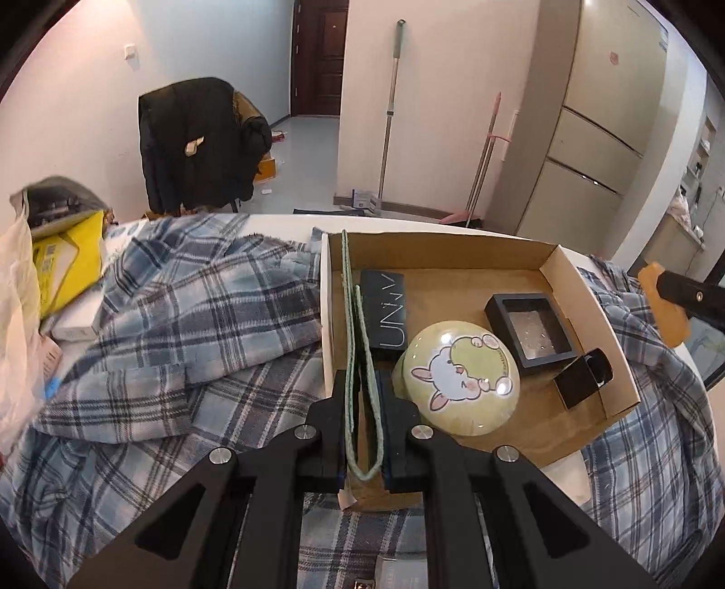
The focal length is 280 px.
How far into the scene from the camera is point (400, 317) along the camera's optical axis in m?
0.187

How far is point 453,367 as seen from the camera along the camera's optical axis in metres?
0.133

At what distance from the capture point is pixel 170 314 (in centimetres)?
17.1

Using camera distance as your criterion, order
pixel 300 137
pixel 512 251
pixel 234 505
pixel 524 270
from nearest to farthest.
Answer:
pixel 234 505
pixel 512 251
pixel 524 270
pixel 300 137

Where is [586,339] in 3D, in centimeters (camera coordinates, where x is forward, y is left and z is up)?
(20.0, -21.2, -3.2)

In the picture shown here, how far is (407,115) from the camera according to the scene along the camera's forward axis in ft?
3.884

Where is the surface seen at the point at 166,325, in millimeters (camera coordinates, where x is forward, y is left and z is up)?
(160, 138, -14)

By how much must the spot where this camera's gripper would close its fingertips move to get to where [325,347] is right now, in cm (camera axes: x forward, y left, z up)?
(1.2, 1.9, 1.3)

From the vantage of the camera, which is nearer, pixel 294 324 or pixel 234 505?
pixel 234 505

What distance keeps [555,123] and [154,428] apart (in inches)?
52.94

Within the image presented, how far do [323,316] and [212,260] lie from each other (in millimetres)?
131

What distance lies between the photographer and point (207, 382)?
0.162m

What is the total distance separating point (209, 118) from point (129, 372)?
1.213 metres

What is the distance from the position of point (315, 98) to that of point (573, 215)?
12.125ft

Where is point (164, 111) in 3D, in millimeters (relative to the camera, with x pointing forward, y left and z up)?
(730, 839, 824)

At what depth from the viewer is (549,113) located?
0.747 metres

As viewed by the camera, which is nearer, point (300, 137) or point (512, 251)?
point (512, 251)

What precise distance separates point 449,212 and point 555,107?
37.47 inches

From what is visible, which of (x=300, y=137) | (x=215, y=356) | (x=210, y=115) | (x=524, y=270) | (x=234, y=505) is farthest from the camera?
(x=300, y=137)

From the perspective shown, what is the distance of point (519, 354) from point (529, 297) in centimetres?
6.4

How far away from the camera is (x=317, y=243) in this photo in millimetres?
253

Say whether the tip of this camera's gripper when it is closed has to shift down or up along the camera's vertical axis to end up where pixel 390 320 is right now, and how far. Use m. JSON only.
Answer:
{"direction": "up", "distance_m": 0.025}

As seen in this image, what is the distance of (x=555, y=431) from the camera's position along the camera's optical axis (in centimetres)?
15.6

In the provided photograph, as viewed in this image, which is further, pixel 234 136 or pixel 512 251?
pixel 234 136

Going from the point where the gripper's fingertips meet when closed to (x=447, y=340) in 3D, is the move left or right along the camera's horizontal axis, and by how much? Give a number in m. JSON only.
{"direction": "right", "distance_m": 0.046}

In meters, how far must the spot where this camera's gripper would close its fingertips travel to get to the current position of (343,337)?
0.063

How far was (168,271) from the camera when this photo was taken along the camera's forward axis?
0.204 metres
